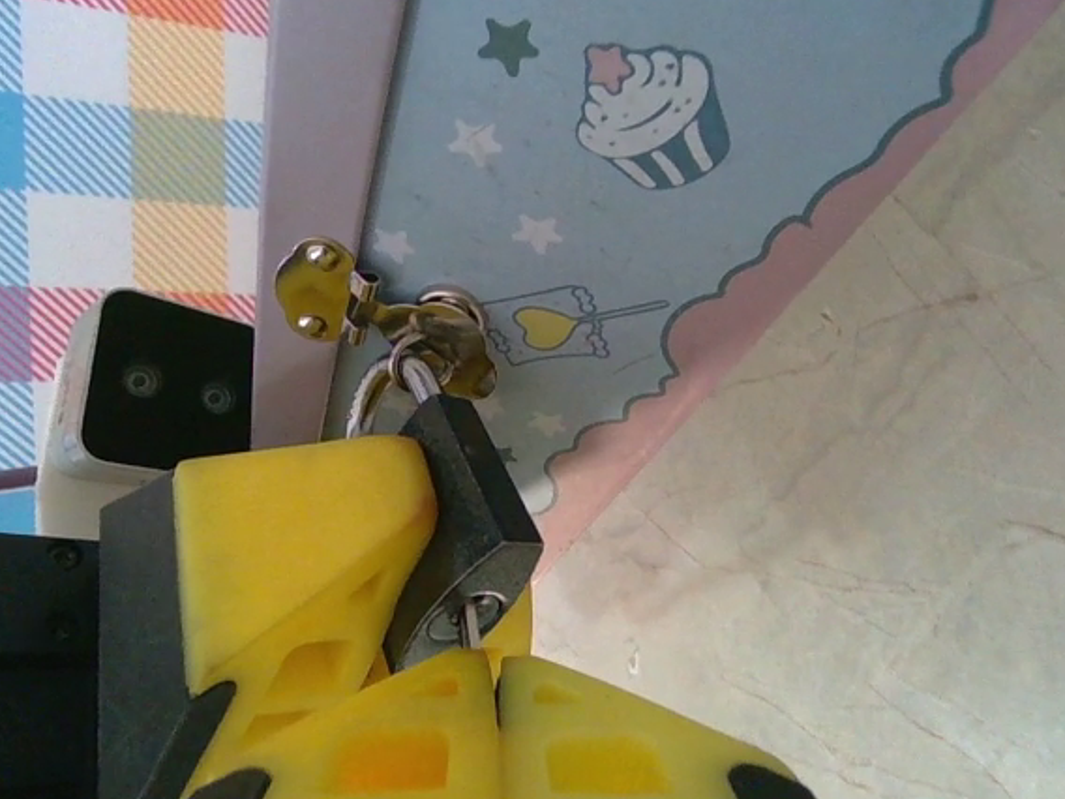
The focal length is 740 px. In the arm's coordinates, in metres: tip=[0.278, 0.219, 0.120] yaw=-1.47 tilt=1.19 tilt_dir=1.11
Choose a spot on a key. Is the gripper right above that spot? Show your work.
Key: pixel (469, 616)
Where the gripper would land: (1019, 600)
Offset right in the image: about -0.007 m
Offset up in the image: about 0.008 m (measured parallel to the ground, though from here the point appears below the landing spot)
Image right, in the arm's axes = (cos(yaw), sin(yaw)) = (cos(-1.47), sin(-1.47)) = (0.101, -0.995)
Image up, in the arm's axes = (-sin(yaw), cos(yaw)) = (0.995, 0.101)
Move = offset right * image right + offset up * image up = -0.007 * (0.101, -0.995) + 0.008 * (0.995, 0.101) = (0.007, 0.008) m
New position = tip + move = (0.278, 0.219) + (0.007, 0.008) = (0.285, 0.227) m
Length of the move = sqrt(0.007^2 + 0.008^2) = 0.011 m
Lined up (within 0.02 m)? 0.011 < 0.02, so yes
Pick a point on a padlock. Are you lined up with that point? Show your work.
Padlock: pixel (467, 514)
Where the gripper would land: (1019, 600)
Offset right in the image: about -0.003 m
Offset up in the image: about 0.021 m
Image right, in the arm's axes = (cos(yaw), sin(yaw)) = (cos(-1.47), sin(-1.47)) = (0.101, -0.995)
Image up, in the arm's axes = (-sin(yaw), cos(yaw)) = (0.995, 0.101)
Move = offset right * image right + offset up * image up = -0.003 * (0.101, -0.995) + 0.021 * (0.995, 0.101) = (0.021, 0.005) m
New position = tip + move = (0.278, 0.219) + (0.021, 0.005) = (0.299, 0.224) m
Length of the move = sqrt(0.021^2 + 0.005^2) = 0.022 m
Lined up (within 0.02 m)? 0.022 >= 0.02, so no
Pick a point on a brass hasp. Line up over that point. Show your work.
Brass hasp: pixel (327, 287)
Where the gripper would land: (1019, 600)
Offset right in the image: about -0.027 m
Offset up in the image: about 0.055 m
Image right, in the arm's axes = (cos(yaw), sin(yaw)) = (cos(-1.47), sin(-1.47)) = (0.101, -0.995)
Image up, in the arm's axes = (-sin(yaw), cos(yaw)) = (0.995, 0.101)
Move = offset right * image right + offset up * image up = -0.027 * (0.101, -0.995) + 0.055 * (0.995, 0.101) = (0.052, 0.032) m
New position = tip + move = (0.278, 0.219) + (0.052, 0.032) = (0.330, 0.251) m
Length of the move = sqrt(0.052^2 + 0.032^2) = 0.061 m
Lined up to begin with (within 0.02 m)? 0.061 >= 0.02, so no
